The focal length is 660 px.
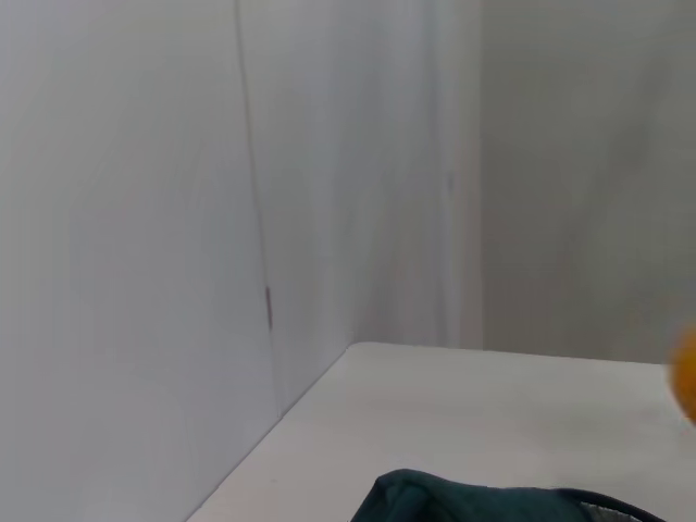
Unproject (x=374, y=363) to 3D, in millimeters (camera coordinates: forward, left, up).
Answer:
(842, -43, -127)

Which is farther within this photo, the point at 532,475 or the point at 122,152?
the point at 532,475

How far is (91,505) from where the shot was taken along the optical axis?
17.69 inches

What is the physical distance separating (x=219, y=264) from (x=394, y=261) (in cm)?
49.3

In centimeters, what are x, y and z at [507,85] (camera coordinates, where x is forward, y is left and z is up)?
(158.7, -39.6, 42.7)

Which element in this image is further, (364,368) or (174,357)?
(364,368)

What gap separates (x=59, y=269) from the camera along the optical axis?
0.410m

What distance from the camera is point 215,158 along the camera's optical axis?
55.7cm

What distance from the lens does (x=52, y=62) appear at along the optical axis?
15.53 inches

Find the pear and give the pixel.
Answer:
(685, 375)

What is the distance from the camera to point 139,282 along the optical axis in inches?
18.86

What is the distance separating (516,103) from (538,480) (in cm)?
117.9

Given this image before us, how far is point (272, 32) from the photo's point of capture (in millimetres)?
629

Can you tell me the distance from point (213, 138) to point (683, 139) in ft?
4.202

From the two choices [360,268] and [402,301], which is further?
[402,301]

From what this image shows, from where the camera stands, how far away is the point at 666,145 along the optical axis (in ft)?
4.912

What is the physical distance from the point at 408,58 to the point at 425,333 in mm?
498

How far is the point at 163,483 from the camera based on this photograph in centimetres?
52.1
